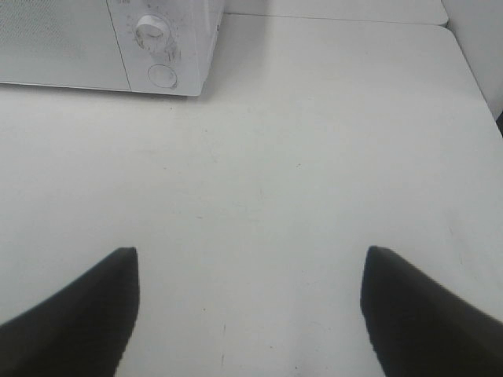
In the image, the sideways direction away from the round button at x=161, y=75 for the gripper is right.
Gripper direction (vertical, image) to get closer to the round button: up.
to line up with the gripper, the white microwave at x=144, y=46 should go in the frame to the right.
